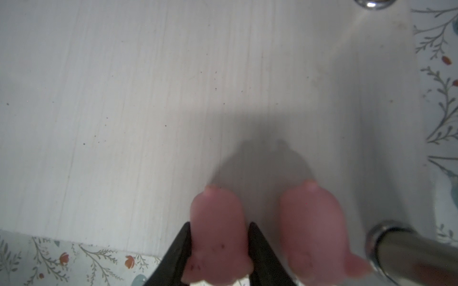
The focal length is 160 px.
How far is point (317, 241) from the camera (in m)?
0.07
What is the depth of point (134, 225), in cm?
10.7
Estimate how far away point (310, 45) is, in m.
0.11
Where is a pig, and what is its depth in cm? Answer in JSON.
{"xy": [217, 237], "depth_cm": 7.7}
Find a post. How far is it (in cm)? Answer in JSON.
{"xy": [408, 252], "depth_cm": 7.5}
